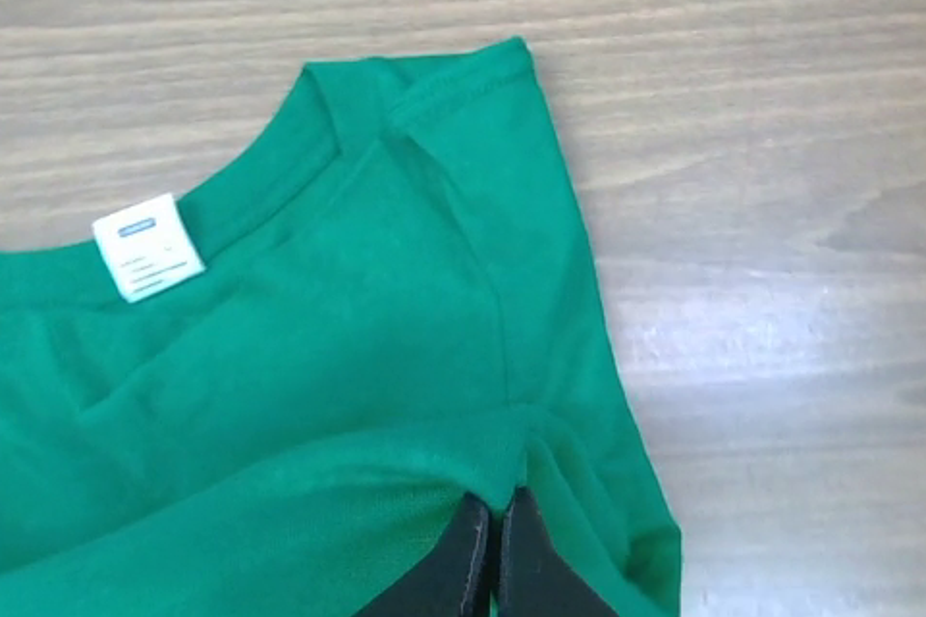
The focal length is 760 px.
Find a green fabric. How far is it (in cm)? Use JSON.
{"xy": [224, 454], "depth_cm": 28.3}
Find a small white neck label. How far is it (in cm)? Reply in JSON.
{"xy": [147, 247], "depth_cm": 27.2}
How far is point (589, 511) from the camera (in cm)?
26.5
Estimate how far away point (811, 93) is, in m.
0.273
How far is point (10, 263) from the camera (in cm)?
28.3
